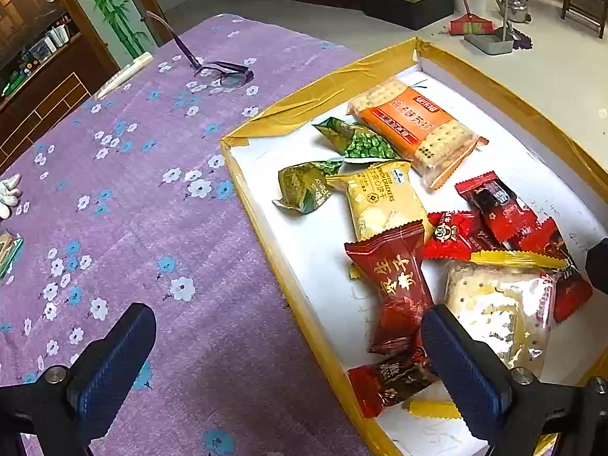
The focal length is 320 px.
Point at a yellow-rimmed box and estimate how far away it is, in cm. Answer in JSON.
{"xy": [431, 455], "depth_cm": 13.6}
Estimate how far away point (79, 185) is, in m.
0.397
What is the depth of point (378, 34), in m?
1.822
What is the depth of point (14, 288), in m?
0.320
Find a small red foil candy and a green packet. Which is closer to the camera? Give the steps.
Small red foil candy: pixel (387, 258), depth ≈ 18.0 cm
Green packet: pixel (303, 184), depth ≈ 23.7 cm
Depths: 18.0 < 23.7
Closer to the camera: small red foil candy
